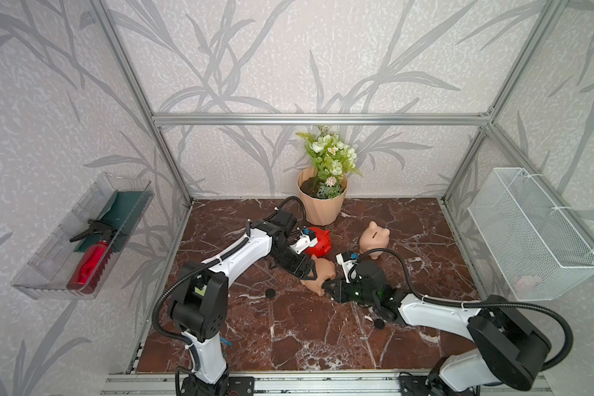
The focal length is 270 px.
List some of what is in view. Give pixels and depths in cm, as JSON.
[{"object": "red spray bottle", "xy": [97, 263], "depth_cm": 57.9}, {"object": "beige flower pot", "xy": [323, 199], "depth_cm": 98.0}, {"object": "green cloth in tray", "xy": [122, 209], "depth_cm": 76.3}, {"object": "green white artificial plant", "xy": [332, 167], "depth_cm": 94.0}]
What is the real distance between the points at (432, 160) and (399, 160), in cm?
13.4
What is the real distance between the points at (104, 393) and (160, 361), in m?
0.153
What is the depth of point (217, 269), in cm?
51.1
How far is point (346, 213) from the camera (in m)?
1.180
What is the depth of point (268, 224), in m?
0.686
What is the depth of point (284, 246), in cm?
76.4
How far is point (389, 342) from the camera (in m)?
0.836
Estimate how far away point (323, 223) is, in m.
1.117
